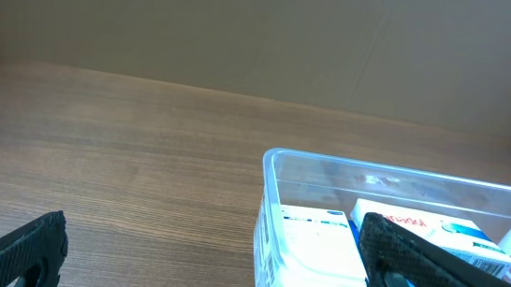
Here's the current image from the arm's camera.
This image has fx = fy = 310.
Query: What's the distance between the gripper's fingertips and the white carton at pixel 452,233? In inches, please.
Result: 12in
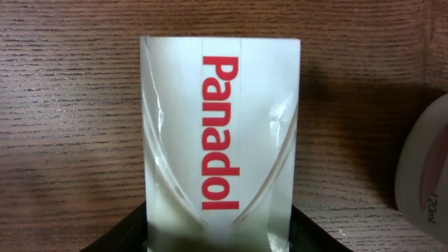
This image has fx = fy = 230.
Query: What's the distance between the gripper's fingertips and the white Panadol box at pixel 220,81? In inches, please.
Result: 2in
